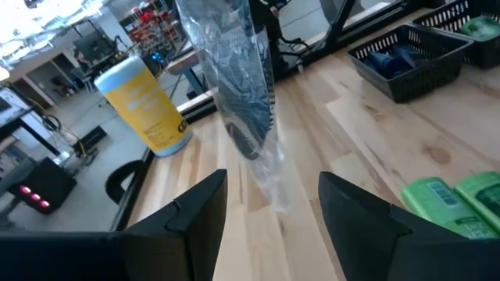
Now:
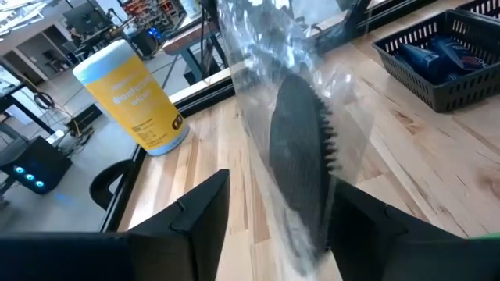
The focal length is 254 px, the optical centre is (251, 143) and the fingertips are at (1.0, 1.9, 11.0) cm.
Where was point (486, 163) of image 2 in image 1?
[430, 137]
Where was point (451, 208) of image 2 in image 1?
[400, 170]
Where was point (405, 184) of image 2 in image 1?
[369, 158]
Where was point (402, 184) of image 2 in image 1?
[367, 158]
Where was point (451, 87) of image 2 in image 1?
[401, 80]
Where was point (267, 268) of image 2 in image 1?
[260, 230]
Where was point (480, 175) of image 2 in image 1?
[424, 146]
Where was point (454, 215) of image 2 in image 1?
[401, 175]
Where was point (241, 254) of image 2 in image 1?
[236, 225]
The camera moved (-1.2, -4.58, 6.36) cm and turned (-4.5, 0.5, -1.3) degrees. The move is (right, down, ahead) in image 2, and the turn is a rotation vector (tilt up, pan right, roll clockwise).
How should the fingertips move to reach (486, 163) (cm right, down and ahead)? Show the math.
Same point in image 1: (430, 137)
Lens distortion: small
With the camera's turn undone = (430, 137) rotated by (4.5, -0.5, 1.3) degrees = (428, 121)
Shift in x = 428 − 486 = -58 px
Pixels from centre = 428 − 251 = 177 px
Depth = (focal length × move right − pixels from centre × move ahead) ÷ shift = (254 × (-1.2) − 177 × 6.36) ÷ (-58) = (-304.8 − 1125.72) ÷ (-58) = -1430.52 ÷ (-58) = 24.7 cm
Right of the camera ≈ 23.1 cm
Down from the camera ≈ 2.0 cm
Offset = (right, down, depth) − fingertips = (23.1, 2.0, 24.7) − (1.0, 1.9, 11.0) = (22.1, 0.1, 13.7) cm
Would closing now pinch that exact spot? no
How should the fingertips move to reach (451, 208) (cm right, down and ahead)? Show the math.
Same point in image 1: (400, 170)
Lens distortion: small
With the camera's turn undone = (400, 170) rotated by (4.5, -0.5, 1.3) degrees = (396, 153)
Shift in x = 396 − 451 = -55 px
Pixels from centre = 396 − 251 = 145 px
Depth = (focal length × move right − pixels from centre × move ahead) ÷ shift = (254 × (-1.2) − 145 × 6.36) ÷ (-55) = (-304.8 − 922.2) ÷ (-55) = -1227 ÷ (-55) = 22.3 cm
Right of the camera ≈ 17.8 cm
Down from the camera ≈ 5.9 cm
Offset = (right, down, depth) − fingertips = (17.8, 5.9, 22.3) − (1.0, 1.9, 11.0) = (16.8, 4.0, 11.3) cm
Would closing now pinch that exact spot? no
